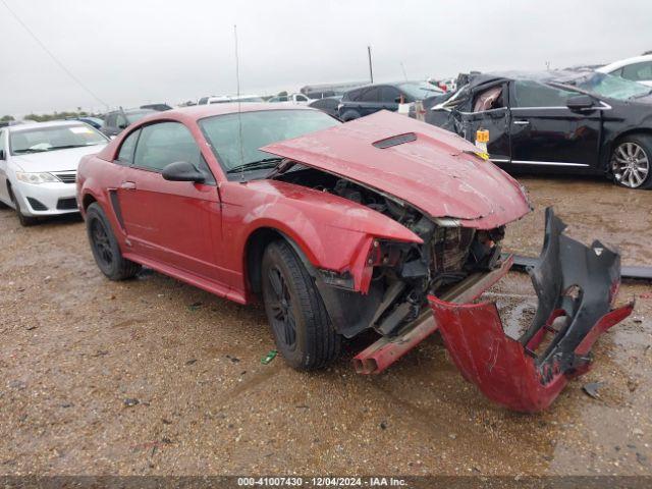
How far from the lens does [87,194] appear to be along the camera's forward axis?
4996 millimetres

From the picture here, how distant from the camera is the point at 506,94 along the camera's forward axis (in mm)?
7379

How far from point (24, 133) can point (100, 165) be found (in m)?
4.86

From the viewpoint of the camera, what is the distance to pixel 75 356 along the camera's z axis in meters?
3.61

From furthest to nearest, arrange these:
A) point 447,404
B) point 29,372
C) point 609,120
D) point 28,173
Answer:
point 28,173, point 609,120, point 29,372, point 447,404

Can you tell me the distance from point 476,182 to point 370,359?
1.22 m

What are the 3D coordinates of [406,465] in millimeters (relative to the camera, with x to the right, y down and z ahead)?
(359, 977, 2318)

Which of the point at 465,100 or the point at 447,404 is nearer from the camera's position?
the point at 447,404

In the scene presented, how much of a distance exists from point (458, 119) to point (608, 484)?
6.64m

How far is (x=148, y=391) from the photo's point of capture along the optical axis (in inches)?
122

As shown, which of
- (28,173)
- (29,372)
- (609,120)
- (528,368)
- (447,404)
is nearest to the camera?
(528,368)

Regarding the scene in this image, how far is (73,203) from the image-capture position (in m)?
7.64

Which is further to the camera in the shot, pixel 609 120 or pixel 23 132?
pixel 23 132

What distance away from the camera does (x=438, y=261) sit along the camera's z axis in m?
3.04

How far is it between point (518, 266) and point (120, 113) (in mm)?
12340

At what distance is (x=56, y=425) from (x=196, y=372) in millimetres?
796

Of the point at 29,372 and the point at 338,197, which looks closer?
the point at 338,197

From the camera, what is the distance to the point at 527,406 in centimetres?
239

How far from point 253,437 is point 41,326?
8.17 feet

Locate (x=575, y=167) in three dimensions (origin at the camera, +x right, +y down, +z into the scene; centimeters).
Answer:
(327, -101, 687)

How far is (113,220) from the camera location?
181 inches

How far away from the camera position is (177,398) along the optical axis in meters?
2.99

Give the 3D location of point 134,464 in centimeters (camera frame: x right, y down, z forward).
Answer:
(-91, 105, 250)
